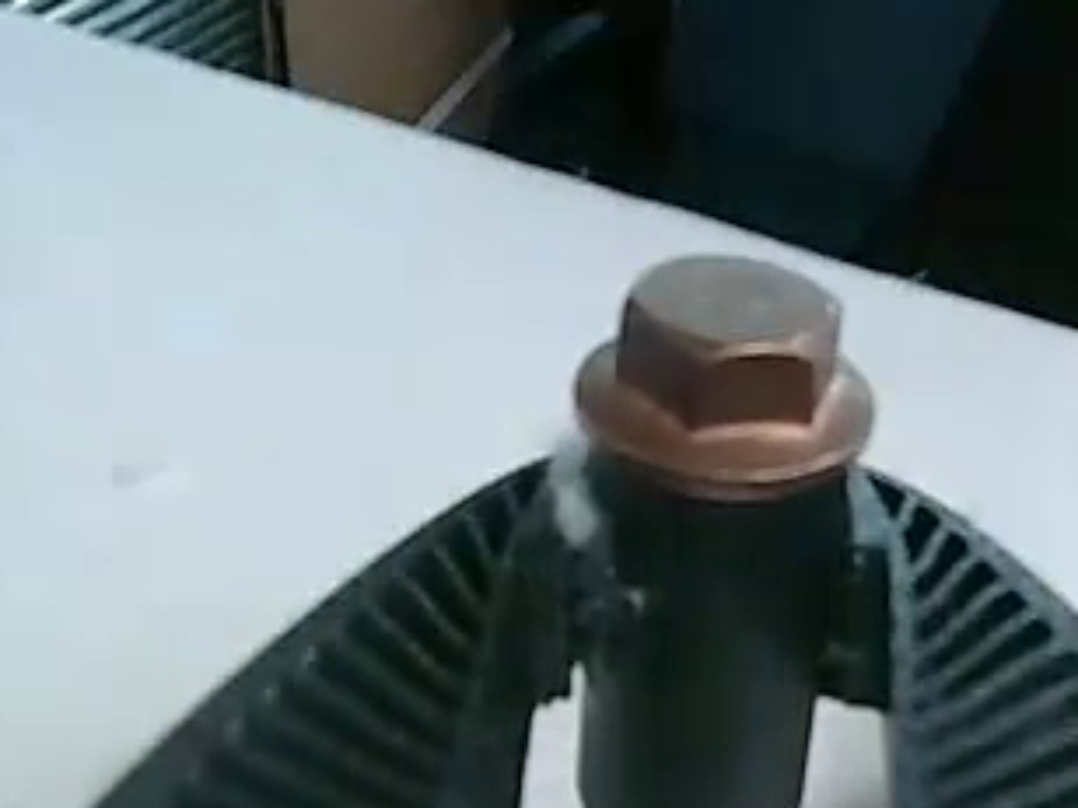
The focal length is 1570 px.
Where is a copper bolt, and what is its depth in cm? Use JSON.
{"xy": [722, 390], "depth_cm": 11.0}
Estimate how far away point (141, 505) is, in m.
0.41
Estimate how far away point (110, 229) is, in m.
0.51
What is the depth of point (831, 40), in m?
0.56
